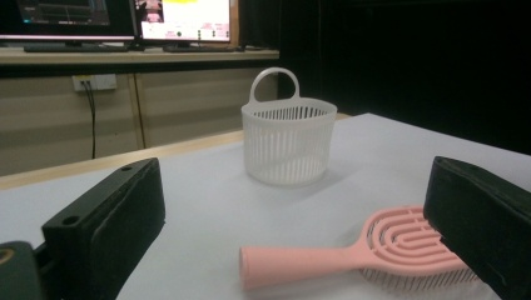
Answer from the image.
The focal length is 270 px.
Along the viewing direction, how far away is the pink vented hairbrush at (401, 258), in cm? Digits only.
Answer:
21
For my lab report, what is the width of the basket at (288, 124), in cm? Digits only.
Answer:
12
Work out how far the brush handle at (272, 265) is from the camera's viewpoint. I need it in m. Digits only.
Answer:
0.20
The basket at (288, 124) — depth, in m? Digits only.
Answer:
0.31
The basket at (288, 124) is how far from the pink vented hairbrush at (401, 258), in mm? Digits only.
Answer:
173
